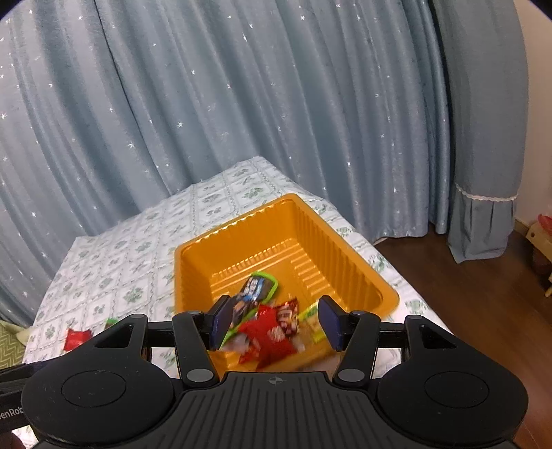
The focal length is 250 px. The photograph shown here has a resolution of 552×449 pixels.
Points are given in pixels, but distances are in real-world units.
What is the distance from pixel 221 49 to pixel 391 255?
125.1cm

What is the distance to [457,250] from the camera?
1.116 m

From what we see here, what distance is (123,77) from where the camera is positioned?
1.909 feet

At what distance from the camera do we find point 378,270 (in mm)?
311

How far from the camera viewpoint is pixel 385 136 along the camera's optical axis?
1.029 metres

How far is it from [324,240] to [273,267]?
105 mm

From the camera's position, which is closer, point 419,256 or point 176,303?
point 176,303

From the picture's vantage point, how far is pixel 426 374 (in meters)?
0.051

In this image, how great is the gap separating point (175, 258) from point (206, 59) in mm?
643

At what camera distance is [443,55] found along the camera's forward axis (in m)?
0.705

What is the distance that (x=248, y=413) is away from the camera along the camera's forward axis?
45 millimetres

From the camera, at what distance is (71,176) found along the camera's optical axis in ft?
2.280

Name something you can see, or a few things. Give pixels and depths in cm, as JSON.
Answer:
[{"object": "red packet", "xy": [267, 336], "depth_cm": 24.8}]

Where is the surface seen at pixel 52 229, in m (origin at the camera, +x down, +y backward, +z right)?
(-0.038, -0.747, -0.887)

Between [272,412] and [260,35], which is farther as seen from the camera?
[260,35]

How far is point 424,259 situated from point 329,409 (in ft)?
4.602

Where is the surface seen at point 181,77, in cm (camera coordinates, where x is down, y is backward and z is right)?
(-52.5, -67.9, -30.3)

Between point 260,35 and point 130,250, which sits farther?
point 260,35
